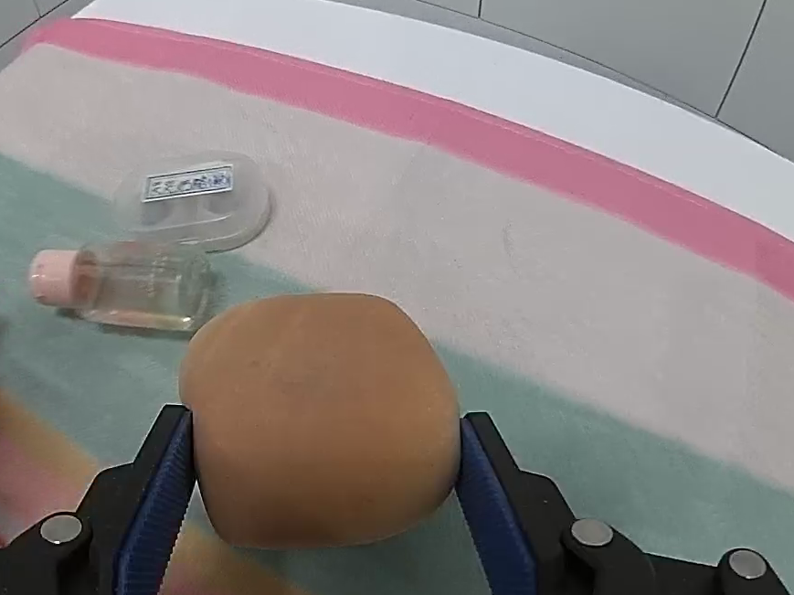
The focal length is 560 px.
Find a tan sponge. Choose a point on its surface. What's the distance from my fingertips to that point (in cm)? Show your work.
Where the fingertips would meet: pixel (323, 430), depth ≈ 12.9 cm
Tan sponge: pixel (317, 423), depth ≈ 10.6 cm
Ahead = object depth − fingertip depth = 10.6 − 12.9 = -2.3 cm
Right of the fingertips ≈ -0.1 cm
Down from the fingertips ≈ -0.8 cm
Distance = √(ahead² + right² + down²) = √((-2.3)² + (-0.1)² + (-0.8)²) = 2.4 cm
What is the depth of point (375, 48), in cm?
26.0
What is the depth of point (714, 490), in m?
0.13
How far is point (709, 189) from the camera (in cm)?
19.7
